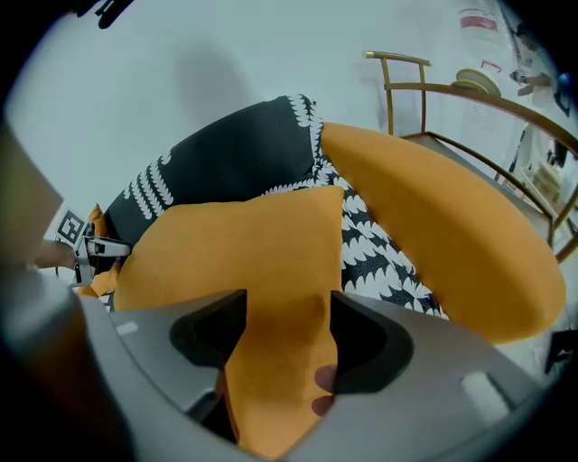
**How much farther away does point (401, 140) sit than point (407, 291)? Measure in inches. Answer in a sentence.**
The gap is 1.2in.

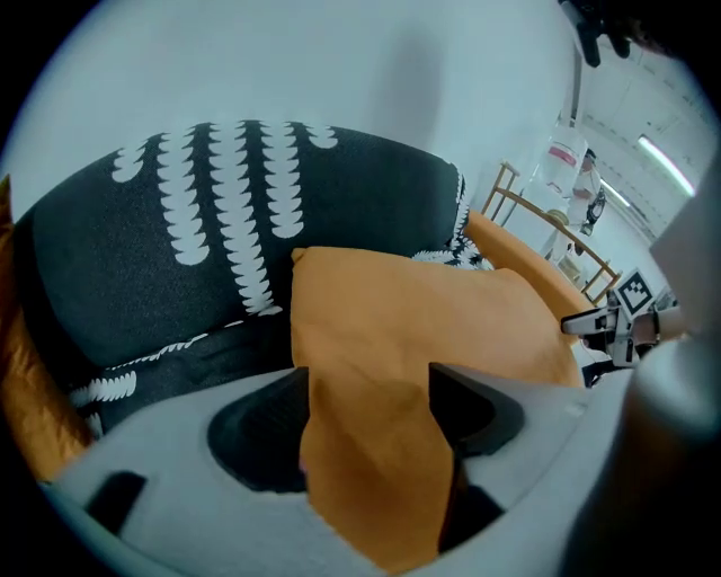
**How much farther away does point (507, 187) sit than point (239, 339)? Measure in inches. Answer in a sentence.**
The gap is 18.7in.

